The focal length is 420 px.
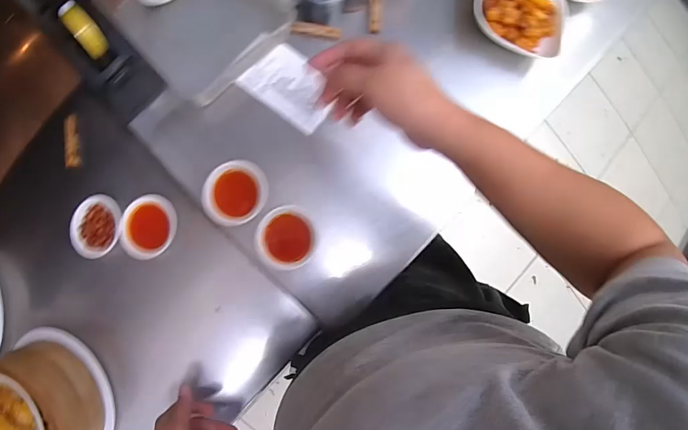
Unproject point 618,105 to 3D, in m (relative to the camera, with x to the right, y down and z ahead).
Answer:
(1.245, -0.566, 1.583)

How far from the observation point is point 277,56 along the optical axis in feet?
1.673

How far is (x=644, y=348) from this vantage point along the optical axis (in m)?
0.128

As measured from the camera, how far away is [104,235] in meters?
0.465

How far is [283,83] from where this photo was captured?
1.695 feet

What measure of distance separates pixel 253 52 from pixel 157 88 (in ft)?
0.417

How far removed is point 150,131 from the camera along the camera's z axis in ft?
1.606

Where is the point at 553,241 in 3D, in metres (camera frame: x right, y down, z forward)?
(0.164, 0.017, 0.299)

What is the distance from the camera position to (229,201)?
1.569ft

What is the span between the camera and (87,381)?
423 mm

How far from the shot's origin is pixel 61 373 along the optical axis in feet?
1.214

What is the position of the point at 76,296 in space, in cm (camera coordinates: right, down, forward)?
(-101.3, 25.8, 130.4)

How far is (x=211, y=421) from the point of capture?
427 millimetres
